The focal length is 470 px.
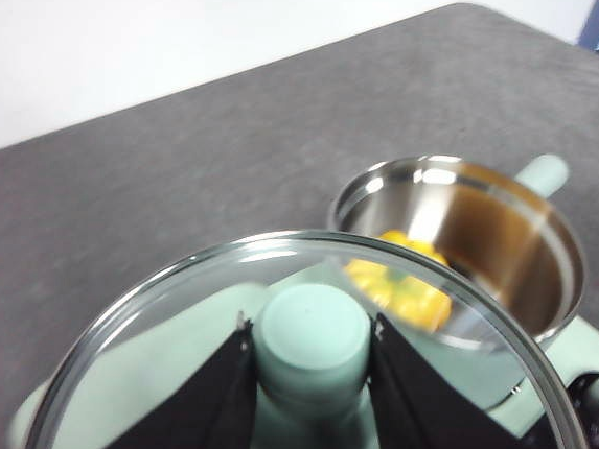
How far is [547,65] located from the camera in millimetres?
757

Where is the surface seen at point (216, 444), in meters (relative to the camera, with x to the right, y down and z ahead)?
(-0.014, 0.036, 0.079)

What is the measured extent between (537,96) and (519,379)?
2.125 ft

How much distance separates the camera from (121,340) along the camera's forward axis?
0.540ft

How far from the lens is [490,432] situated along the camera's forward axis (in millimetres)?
72

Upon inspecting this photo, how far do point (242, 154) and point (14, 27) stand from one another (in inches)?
10.36

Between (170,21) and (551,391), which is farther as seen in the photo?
(170,21)

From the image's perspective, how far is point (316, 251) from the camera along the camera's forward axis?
0.627ft

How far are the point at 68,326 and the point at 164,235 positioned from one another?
119 millimetres

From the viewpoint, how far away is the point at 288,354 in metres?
0.106

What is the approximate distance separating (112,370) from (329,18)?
71.3 cm

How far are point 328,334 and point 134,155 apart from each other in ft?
1.653

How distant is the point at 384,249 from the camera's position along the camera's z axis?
18.7cm

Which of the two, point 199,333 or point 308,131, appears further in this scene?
point 308,131

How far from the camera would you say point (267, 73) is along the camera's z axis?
0.707 metres

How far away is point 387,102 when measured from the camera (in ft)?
2.181

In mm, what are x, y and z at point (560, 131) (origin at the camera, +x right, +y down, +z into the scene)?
(350, -126, 629)

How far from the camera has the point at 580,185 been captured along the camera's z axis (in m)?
0.553

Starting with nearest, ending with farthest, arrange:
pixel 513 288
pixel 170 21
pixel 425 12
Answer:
pixel 513 288 → pixel 170 21 → pixel 425 12

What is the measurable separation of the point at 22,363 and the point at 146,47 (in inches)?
15.56

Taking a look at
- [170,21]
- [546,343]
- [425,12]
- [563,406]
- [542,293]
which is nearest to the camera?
[563,406]

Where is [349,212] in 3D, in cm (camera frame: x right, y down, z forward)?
(3.4, -0.8, 31.8)

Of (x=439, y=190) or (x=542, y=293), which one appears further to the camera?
(x=439, y=190)
